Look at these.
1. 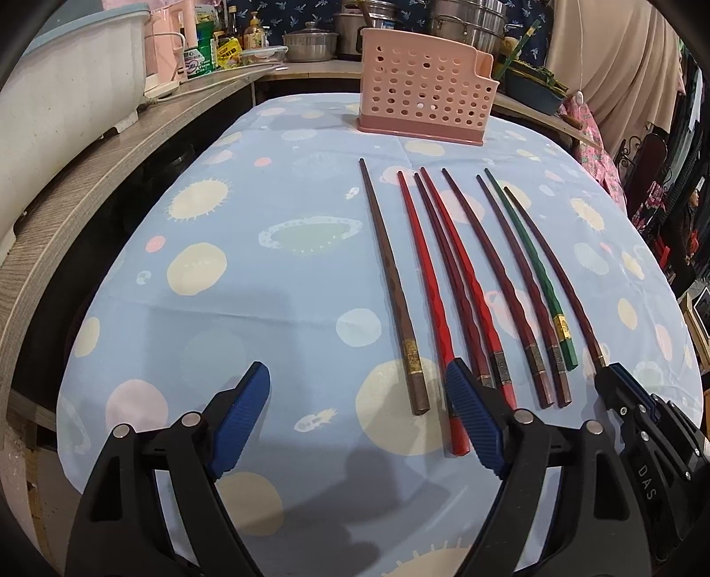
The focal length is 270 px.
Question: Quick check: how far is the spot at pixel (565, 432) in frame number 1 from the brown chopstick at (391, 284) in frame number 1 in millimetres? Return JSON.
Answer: {"result_mm": 125}

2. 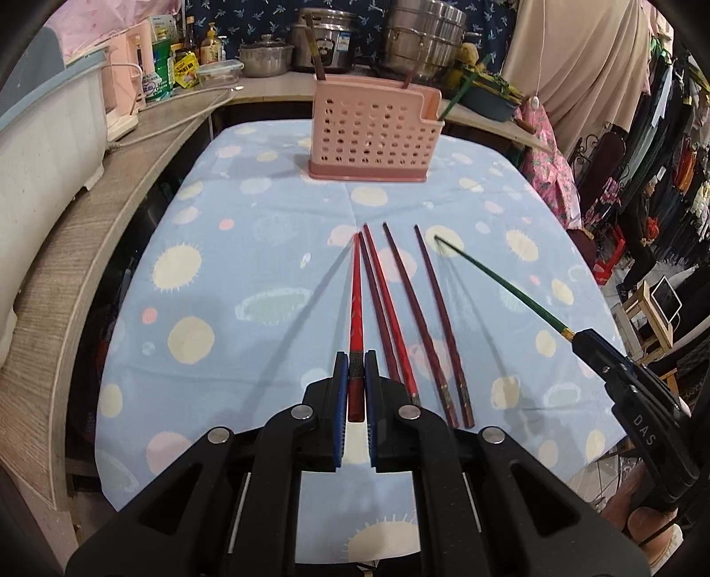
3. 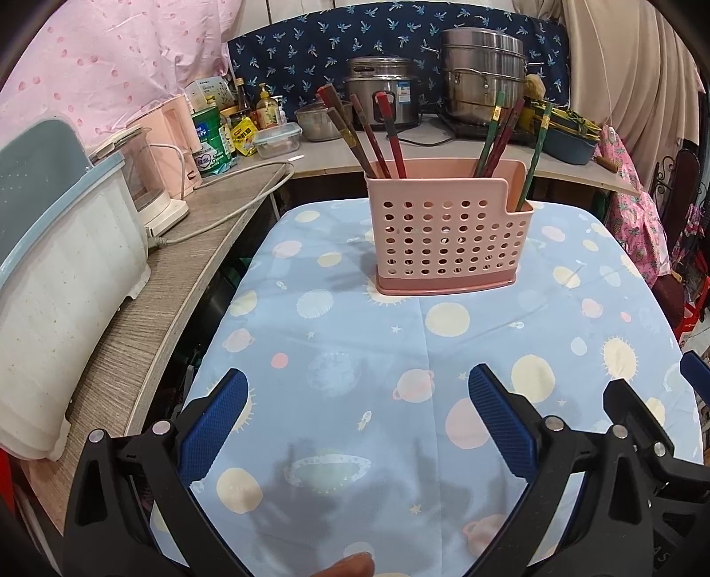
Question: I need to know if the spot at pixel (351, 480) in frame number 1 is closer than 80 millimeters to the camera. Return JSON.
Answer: {"result": false}

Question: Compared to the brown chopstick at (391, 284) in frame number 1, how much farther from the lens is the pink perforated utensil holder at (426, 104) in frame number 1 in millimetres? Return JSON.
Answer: {"result_mm": 118}

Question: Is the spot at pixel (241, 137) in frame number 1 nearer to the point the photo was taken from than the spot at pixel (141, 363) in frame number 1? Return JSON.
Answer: {"result": false}

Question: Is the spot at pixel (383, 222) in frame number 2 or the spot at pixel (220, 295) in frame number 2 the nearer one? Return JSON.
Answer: {"result": "spot at pixel (220, 295) in frame number 2"}

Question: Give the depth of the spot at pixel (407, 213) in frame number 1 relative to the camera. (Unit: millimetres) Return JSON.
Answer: {"result_mm": 210}

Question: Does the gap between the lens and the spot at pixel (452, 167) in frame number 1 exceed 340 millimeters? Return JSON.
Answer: {"result": false}

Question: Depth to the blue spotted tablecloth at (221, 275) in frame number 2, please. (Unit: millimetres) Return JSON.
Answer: {"result_mm": 253}

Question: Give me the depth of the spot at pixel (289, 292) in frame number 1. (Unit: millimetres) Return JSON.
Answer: {"result_mm": 159}

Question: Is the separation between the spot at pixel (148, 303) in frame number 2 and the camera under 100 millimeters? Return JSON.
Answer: {"result": false}

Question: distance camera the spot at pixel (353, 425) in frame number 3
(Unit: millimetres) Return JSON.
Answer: {"result_mm": 222}

